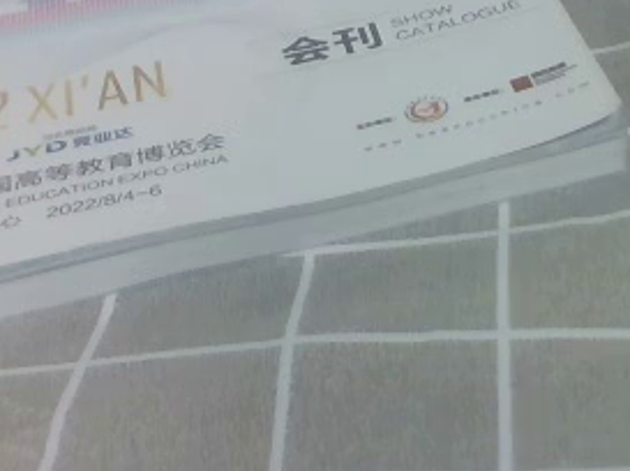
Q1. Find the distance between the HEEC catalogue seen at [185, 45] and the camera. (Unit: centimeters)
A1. 37.8 cm

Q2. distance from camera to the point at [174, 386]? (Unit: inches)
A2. 12.0 in

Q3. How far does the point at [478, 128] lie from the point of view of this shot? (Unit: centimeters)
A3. 33.4 cm

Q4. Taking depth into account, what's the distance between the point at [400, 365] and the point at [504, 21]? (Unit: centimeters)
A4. 11.2 cm

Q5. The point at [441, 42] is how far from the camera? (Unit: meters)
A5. 0.362 m

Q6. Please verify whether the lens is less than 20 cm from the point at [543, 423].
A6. no

